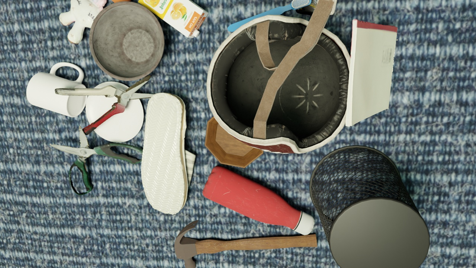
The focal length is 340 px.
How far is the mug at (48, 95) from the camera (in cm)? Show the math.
Edge pixels: (26, 96), (86, 96)
Physical size across the line of sight ≈ 13.0 cm
Apparent size = 86 - 26 = 60 px
Depth = focal length * physical size / apparent size = 340 * 13.0 / 60 = 73.7 cm
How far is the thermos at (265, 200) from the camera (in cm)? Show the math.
Edge pixels: (207, 178), (313, 227)
Physical size across the line of sight ≈ 24.4 cm
Apparent size = sqrt((313 - 207)^2 + (227 - 178)^2) = 117 px
Depth = focal length * physical size / apparent size = 340 * 24.4 / 117 = 70.9 cm
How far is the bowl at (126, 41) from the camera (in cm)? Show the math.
Edge pixels: (126, 2), (126, 81)
Physical size across the line of sight ≈ 15.6 cm
Apparent size = 81 - 2 = 79 px
Depth = focal length * physical size / apparent size = 340 * 15.6 / 79 = 67.1 cm
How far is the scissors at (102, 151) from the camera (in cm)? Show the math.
Edge pixels: (72, 189), (142, 148)
Physical size across the line of sight ≈ 18.2 cm
Apparent size = sqrt((142 - 72)^2 + (189 - 148)^2) = 81 px
Depth = focal length * physical size / apparent size = 340 * 18.2 / 81 = 76.4 cm
